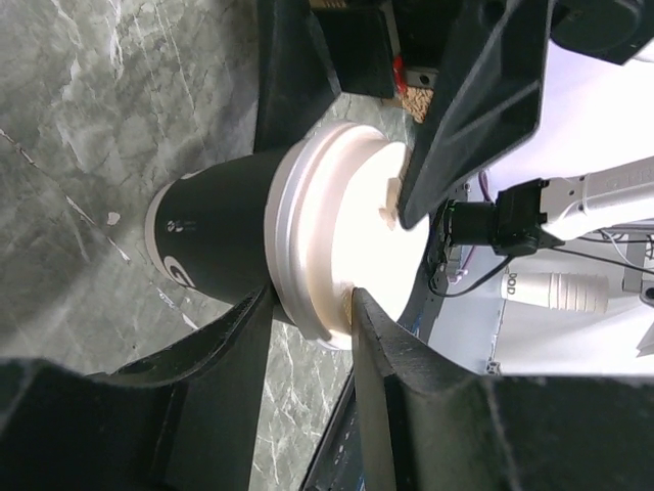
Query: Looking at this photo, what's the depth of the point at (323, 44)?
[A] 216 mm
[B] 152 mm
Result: [A]
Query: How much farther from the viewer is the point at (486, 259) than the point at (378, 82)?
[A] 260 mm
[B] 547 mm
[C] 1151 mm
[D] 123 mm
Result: [B]
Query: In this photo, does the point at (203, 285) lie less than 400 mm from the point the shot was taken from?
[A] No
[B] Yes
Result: [B]
